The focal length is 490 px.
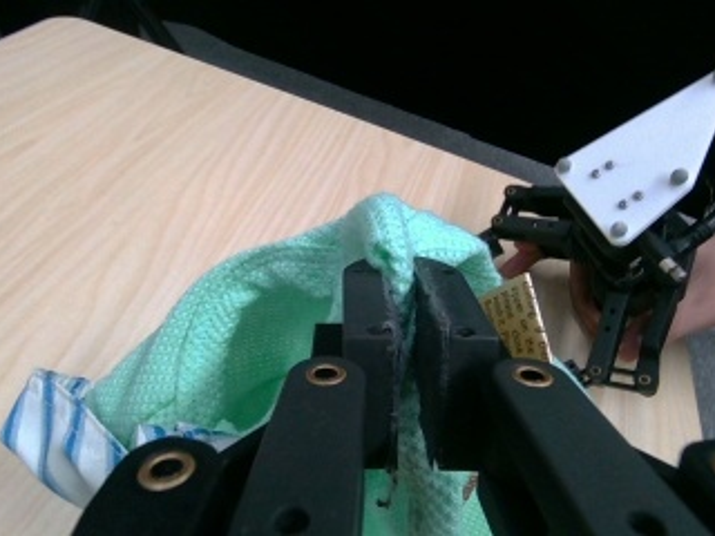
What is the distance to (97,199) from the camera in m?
0.319

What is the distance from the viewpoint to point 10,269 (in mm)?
273

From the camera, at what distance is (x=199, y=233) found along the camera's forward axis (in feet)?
1.045

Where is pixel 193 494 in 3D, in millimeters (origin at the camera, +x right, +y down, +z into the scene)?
(-18, 25, 52)

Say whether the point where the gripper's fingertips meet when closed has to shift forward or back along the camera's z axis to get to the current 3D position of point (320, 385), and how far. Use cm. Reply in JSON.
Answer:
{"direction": "back", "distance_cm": 4.5}

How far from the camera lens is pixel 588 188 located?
232 millimetres

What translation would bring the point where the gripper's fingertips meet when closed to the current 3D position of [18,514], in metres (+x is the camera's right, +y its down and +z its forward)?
(-0.150, 0.095, 0.086)

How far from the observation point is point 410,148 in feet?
1.409

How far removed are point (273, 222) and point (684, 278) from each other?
0.245 m

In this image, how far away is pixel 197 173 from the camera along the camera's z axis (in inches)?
14.00

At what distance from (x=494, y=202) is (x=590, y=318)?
0.131m

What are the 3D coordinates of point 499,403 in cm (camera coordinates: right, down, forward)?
(2.0, 1.9, 6.7)

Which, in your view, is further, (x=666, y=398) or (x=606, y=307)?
(x=666, y=398)

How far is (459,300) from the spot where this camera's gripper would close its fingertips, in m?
0.028

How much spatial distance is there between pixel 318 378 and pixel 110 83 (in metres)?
0.425

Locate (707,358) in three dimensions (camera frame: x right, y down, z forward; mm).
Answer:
(950, 246, 1310)

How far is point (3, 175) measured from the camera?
31.7 centimetres

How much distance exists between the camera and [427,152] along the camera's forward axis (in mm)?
430

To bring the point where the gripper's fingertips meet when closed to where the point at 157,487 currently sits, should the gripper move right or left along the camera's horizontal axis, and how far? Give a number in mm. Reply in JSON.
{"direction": "left", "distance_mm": 31}

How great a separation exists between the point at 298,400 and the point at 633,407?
0.302 metres

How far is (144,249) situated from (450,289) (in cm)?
25.9

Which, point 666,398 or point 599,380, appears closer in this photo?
point 599,380

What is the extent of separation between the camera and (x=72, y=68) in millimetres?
408

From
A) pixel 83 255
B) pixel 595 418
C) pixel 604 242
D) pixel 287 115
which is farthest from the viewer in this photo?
pixel 287 115

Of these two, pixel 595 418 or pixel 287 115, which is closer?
pixel 595 418

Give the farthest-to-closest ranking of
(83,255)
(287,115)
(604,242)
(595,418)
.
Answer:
(287,115), (83,255), (604,242), (595,418)

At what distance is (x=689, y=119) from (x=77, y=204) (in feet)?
1.138
